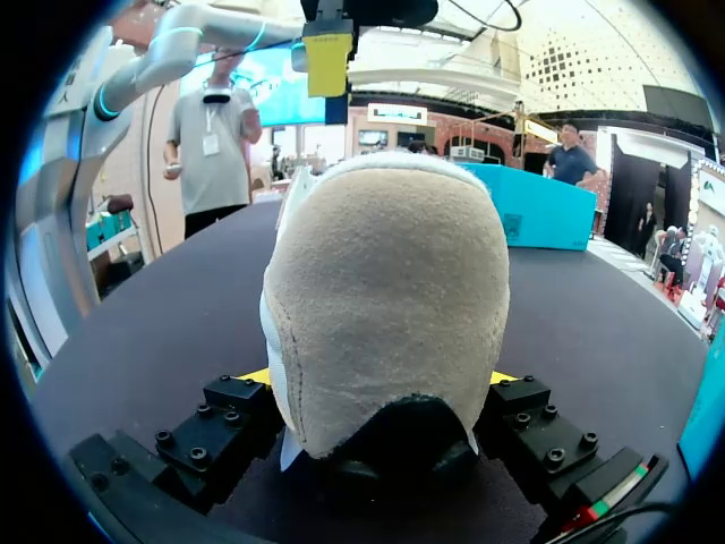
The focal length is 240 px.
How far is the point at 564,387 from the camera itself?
0.12 m

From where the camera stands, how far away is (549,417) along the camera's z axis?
54 mm

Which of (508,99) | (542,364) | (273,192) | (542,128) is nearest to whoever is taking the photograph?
(542,364)

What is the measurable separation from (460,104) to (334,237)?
7.12 meters

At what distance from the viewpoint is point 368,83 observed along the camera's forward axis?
4680 millimetres

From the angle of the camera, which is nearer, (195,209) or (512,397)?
(512,397)

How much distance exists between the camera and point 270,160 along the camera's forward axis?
387.9 cm

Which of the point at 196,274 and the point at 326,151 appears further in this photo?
the point at 326,151

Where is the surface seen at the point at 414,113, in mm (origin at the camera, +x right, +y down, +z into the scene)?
(942, -4340, 5152)

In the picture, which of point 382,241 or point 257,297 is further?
point 257,297

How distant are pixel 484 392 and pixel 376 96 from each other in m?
6.85

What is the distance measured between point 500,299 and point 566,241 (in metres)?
0.50

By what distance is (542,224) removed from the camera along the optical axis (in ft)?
1.19

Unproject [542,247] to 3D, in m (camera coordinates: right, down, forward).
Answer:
(0.321, -0.061, 0.387)

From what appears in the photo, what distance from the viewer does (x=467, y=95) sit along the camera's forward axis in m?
4.74

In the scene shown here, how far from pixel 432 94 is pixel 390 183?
22.939 ft

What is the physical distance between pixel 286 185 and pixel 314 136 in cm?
320.0

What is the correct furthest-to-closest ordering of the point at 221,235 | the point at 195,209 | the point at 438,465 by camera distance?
the point at 195,209 > the point at 221,235 > the point at 438,465

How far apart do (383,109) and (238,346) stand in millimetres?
6643

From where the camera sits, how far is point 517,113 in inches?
161.85

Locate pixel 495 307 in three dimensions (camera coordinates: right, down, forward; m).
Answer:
(0.033, 0.008, 0.060)

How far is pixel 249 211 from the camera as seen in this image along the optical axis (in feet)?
2.23

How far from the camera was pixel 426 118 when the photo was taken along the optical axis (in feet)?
16.97
